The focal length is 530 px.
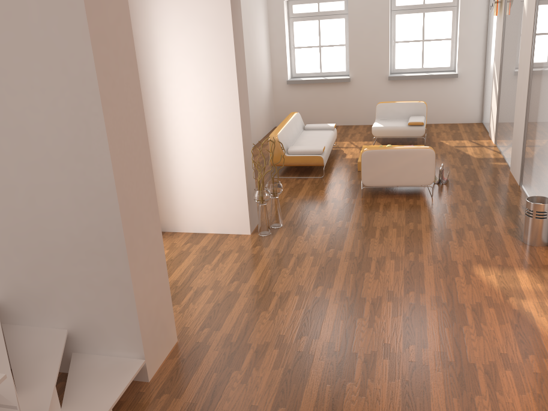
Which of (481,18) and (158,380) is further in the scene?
(481,18)

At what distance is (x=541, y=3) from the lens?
20.0 feet

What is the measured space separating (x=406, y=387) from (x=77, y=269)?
2.30 metres

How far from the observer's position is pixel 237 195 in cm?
595

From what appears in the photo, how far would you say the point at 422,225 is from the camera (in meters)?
6.00

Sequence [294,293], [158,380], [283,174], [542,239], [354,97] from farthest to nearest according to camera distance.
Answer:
[354,97], [283,174], [542,239], [294,293], [158,380]

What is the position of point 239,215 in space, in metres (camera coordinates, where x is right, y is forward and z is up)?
(-0.39, 6.03, -0.11)

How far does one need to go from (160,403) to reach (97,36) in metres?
2.33

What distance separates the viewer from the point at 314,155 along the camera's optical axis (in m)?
7.87

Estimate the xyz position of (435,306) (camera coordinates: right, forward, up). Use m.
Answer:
(1.33, 4.40, -0.83)

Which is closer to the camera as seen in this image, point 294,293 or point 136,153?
point 136,153

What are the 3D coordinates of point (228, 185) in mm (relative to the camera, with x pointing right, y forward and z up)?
(-509, 5931, 228)

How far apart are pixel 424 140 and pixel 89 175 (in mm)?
7138

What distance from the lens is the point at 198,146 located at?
19.2 feet

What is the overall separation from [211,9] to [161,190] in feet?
6.88

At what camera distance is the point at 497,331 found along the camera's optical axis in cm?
403

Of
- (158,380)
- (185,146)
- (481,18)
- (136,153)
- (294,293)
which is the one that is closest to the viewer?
(136,153)

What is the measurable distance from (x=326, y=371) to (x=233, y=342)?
0.79 m

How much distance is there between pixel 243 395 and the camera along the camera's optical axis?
11.6ft

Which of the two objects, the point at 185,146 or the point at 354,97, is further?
the point at 354,97

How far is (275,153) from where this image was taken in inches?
313

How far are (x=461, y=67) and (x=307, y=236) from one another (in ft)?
21.0

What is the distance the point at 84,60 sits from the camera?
2.99 meters
